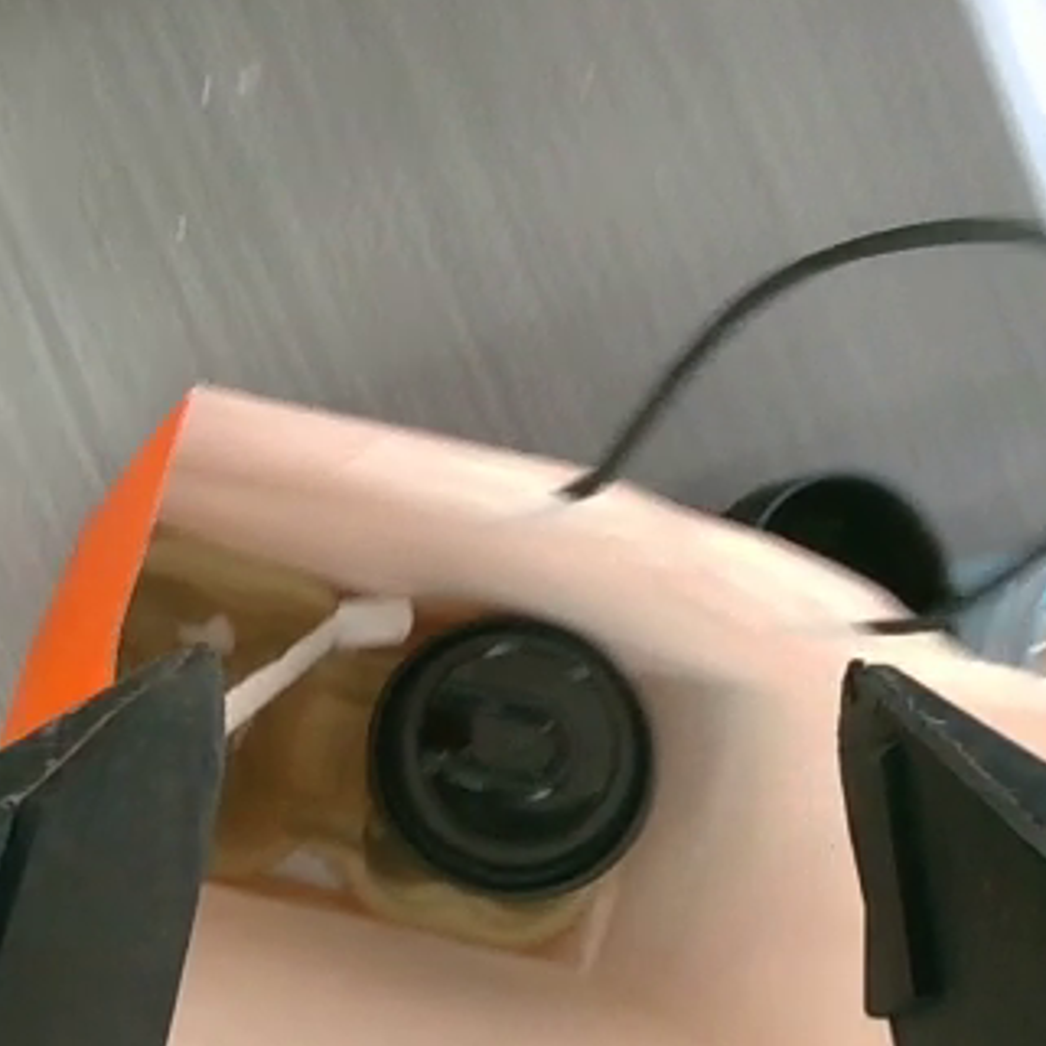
[request] Could you estimate how far the black lid at column 506, row 728 is from the camera?
a. 1658 mm
b. 381 mm
c. 795 mm
d. 183 mm
[reply] b
[request] How much jaw opening does the black lid at column 506, row 728 require?
a. 84 mm
b. 49 mm
[reply] a
